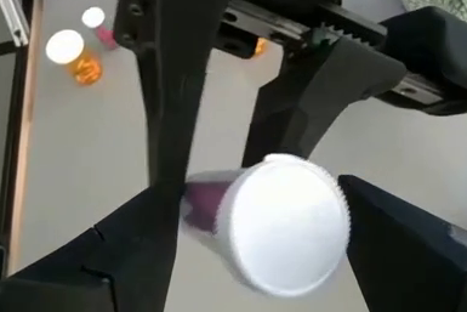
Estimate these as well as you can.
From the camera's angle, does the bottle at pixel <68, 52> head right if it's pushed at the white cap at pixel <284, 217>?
yes
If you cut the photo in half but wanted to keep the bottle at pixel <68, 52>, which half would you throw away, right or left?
right
